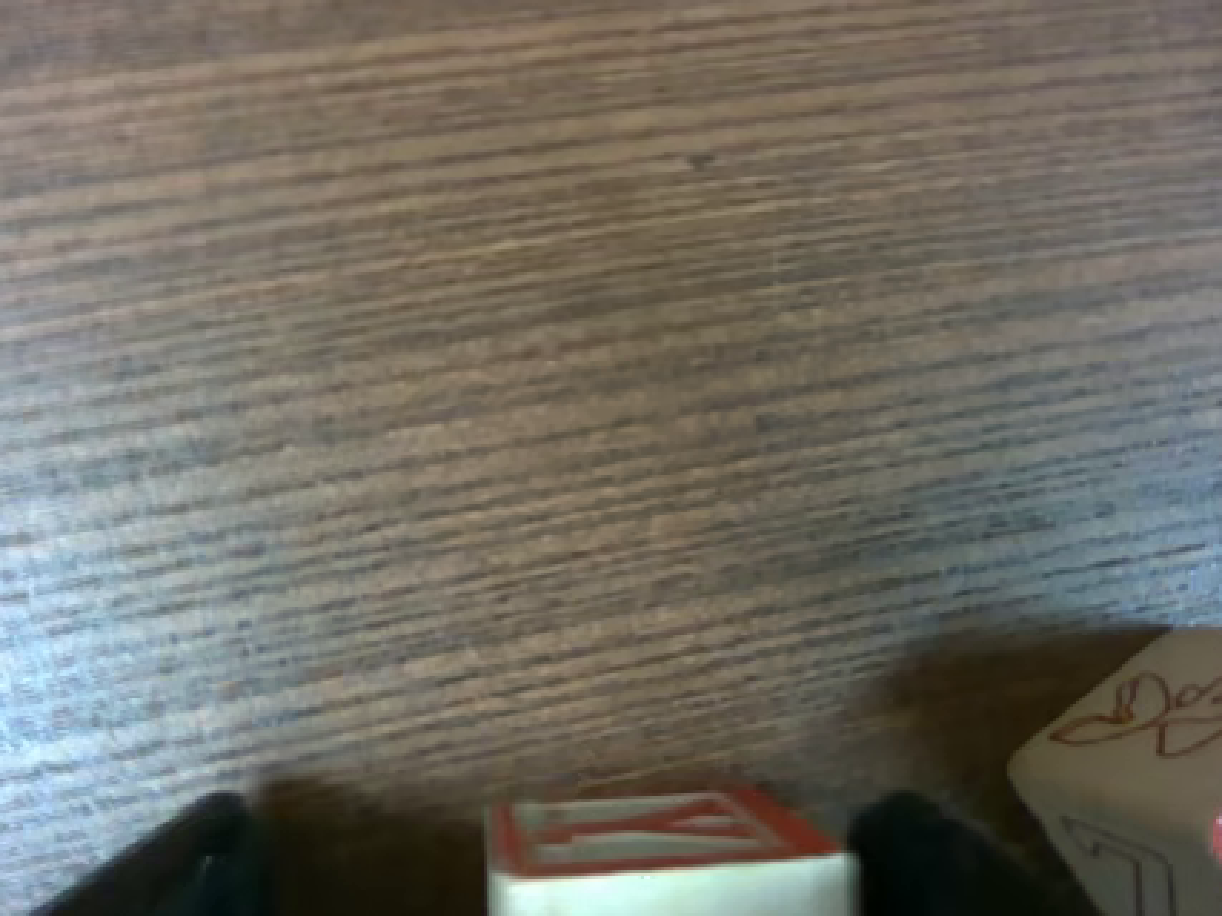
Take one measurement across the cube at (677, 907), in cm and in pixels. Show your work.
Physical span ≈ 3.2 cm
Opposite edges: (490, 907), (851, 907)
Apparent span = 851 - 490 = 361 px
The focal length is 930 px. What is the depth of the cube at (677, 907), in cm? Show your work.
Depth = focal length · physical span / apparent span = 930 · 3.2 / 361 = 8.2 cm
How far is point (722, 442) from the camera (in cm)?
11.3
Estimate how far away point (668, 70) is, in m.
0.12
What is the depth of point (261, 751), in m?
0.10
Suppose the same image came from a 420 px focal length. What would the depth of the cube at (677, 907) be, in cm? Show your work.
Depth = focal length · physical span / apparent span = 420 · 3.2 / 361 = 3.7 cm
